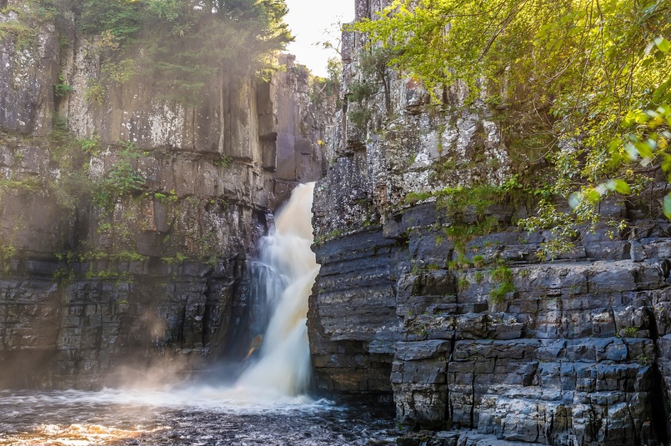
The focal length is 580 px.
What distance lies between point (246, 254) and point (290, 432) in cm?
1272

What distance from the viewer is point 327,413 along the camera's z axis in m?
16.1

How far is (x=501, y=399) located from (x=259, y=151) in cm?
2034

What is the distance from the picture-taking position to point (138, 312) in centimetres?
2259

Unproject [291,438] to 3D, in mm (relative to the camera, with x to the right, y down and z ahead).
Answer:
(-992, 4849, 13011)

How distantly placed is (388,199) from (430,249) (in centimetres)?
307

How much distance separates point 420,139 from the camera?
1610 centimetres

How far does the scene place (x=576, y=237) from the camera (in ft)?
35.9

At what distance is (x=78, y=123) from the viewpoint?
24.2 metres

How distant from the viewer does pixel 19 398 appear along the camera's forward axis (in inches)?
744

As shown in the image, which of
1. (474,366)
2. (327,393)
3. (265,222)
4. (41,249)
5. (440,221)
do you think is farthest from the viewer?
(265,222)

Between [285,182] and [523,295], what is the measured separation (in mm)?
21062

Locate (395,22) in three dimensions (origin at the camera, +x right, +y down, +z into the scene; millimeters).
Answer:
(1055, -3530, 10128)

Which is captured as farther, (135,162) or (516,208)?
(135,162)

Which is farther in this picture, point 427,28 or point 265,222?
point 265,222

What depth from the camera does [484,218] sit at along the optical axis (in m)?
13.8

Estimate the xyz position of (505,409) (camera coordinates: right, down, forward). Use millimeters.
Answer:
(3218, 3532, 10991)

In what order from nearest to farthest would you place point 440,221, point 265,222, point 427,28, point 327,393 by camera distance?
point 427,28, point 440,221, point 327,393, point 265,222

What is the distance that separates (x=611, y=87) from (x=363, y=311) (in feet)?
37.0

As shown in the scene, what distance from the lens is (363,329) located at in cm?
1705

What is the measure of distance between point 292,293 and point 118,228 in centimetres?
747

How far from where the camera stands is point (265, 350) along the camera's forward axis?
2202 centimetres
